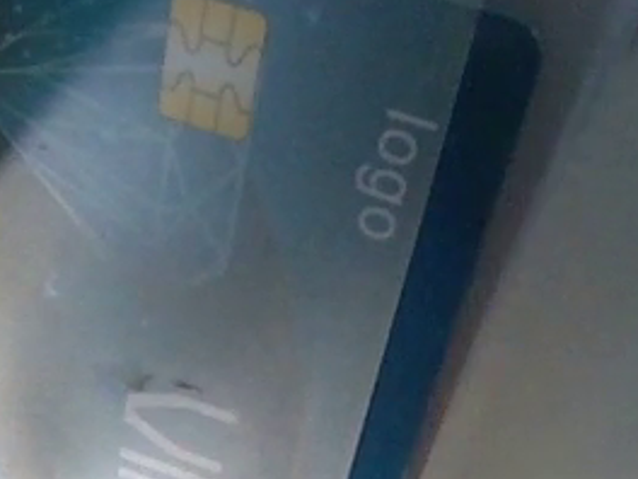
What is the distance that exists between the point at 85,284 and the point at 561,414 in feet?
0.161

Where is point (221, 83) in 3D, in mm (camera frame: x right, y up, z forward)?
(-9, 14, 86)

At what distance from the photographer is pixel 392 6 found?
0.080m

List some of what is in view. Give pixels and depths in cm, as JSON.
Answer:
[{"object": "blue card", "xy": [187, 320], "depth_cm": 9.5}]

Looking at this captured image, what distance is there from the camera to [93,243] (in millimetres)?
95

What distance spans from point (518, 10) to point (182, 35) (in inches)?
1.14

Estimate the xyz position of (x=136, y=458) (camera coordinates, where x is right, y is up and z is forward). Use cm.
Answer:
(-2.0, -2.4, 10.3)

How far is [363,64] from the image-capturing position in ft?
0.269

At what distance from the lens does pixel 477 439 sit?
9.1 cm

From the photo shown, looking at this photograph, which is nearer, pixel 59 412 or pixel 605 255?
pixel 605 255

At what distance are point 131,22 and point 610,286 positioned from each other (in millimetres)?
48

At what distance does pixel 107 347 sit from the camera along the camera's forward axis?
0.099 metres

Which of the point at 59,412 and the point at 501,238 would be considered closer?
the point at 501,238

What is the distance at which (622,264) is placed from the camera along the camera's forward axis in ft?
0.269

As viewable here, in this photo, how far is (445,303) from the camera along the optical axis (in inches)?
3.43

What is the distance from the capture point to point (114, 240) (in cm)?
9.4
